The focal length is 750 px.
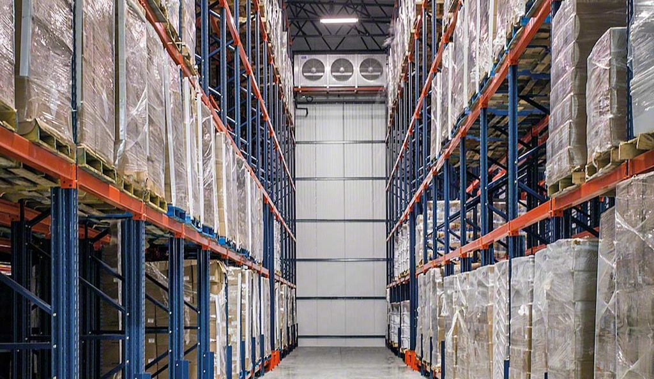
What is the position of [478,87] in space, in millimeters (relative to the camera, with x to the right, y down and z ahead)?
(1883, -1270, 9312)

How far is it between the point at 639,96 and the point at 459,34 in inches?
250

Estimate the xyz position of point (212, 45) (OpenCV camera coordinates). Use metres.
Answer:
(-2.52, -3.18, 16.52)

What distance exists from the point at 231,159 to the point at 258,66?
5001 mm

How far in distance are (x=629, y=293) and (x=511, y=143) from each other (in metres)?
3.85

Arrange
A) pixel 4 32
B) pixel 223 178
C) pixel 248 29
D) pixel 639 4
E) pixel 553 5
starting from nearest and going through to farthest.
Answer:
pixel 4 32
pixel 639 4
pixel 553 5
pixel 223 178
pixel 248 29

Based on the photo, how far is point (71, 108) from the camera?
470cm

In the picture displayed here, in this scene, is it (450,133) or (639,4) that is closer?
(639,4)

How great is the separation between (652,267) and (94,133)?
359 cm

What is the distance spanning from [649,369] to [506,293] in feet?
12.0

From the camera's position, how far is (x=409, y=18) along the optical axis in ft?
55.6

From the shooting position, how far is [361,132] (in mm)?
28359

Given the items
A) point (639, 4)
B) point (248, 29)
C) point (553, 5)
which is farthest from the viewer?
point (248, 29)

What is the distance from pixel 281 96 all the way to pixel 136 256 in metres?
15.5

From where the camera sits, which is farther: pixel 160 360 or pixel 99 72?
pixel 160 360

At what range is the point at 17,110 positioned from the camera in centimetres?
409

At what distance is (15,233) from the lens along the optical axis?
23.3 ft

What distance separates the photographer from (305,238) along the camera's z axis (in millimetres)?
28031

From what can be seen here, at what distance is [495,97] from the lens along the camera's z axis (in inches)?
380

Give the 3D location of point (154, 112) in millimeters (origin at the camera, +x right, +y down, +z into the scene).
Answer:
(-1535, -684, 6637)

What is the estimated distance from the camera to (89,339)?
25.0 ft

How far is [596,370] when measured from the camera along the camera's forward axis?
5062mm

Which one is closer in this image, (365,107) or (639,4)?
(639,4)
